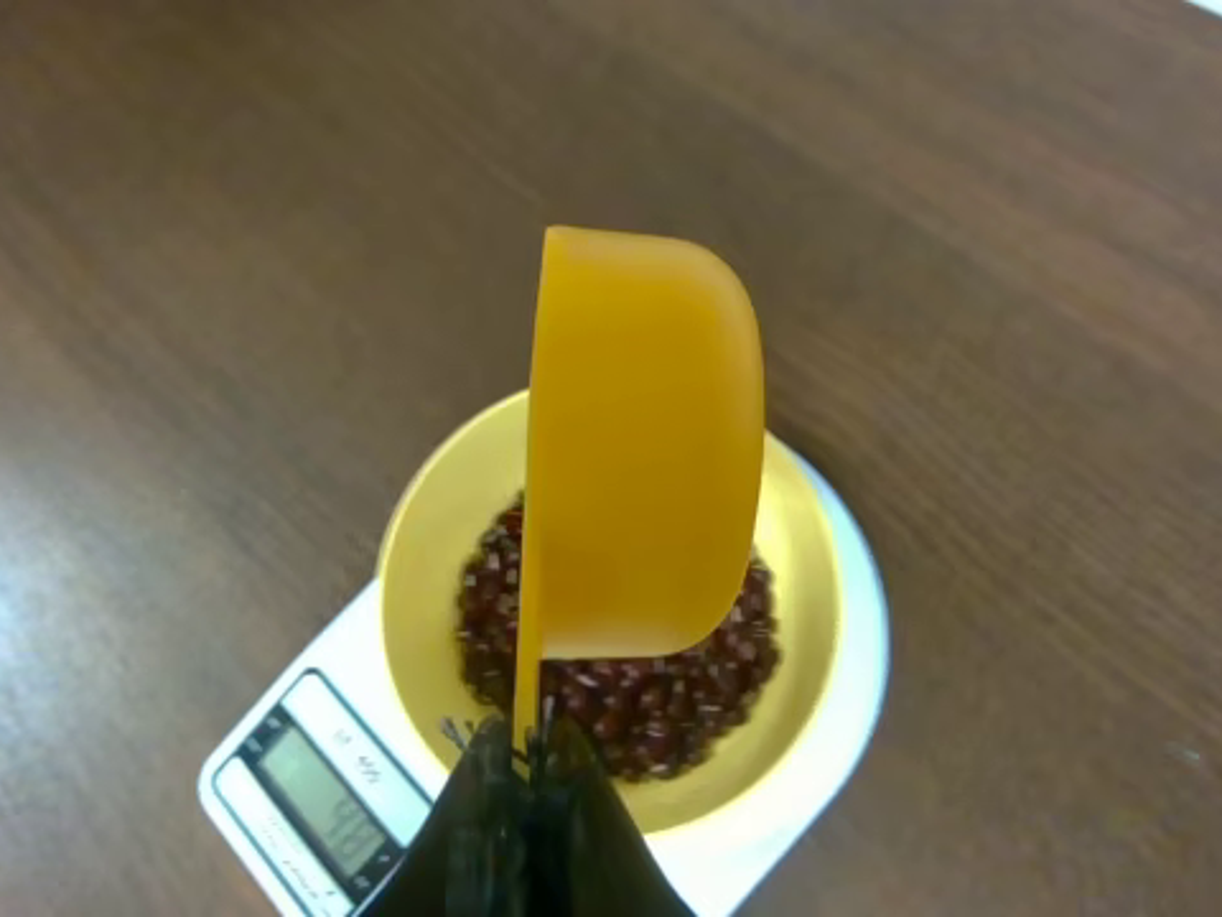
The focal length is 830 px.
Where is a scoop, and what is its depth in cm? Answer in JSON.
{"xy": [645, 352], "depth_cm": 10.8}
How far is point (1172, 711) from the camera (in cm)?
25.3
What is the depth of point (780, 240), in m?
0.332
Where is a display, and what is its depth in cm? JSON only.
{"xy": [334, 816], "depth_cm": 26.9}
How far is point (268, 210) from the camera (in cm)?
38.5
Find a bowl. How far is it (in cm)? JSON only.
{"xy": [464, 487], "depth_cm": 24.5}
